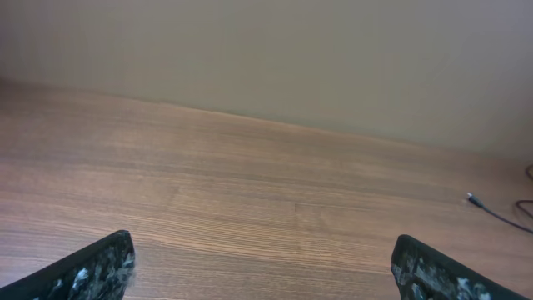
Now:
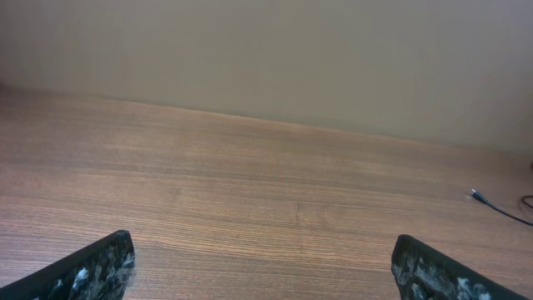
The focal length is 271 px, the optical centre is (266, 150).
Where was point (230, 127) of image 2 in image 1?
[228, 126]
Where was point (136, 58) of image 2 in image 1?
[136, 55]
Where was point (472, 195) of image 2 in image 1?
[468, 199]
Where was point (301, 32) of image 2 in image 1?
[302, 33]
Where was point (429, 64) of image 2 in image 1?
[428, 68]
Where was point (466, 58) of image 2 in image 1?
[465, 63]
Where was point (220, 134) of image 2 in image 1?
[218, 133]
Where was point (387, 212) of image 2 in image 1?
[384, 215]
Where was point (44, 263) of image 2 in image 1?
[39, 260]
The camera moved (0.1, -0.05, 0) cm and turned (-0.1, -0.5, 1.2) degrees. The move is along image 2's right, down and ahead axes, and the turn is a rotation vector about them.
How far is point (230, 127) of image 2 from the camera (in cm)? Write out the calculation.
Same point in image 1: (228, 126)
Lens distortion: small
Corrected for the turn = (228, 126) rotated by (0.1, 0.5, -1.2) degrees = (230, 126)
Shift in y = 126 - 127 = -1 px, too small to triangulate
Estimated depth ≈ 57.2 cm
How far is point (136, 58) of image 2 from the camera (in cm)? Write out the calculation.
Same point in image 1: (136, 55)
Lens distortion: small
Corrected for the turn = (136, 55) rotated by (0.1, 0.5, -1.2) degrees = (137, 58)
Shift in x = 137 - 136 = 1 px, too small to triangulate
Estimated depth ≈ 57.0 cm
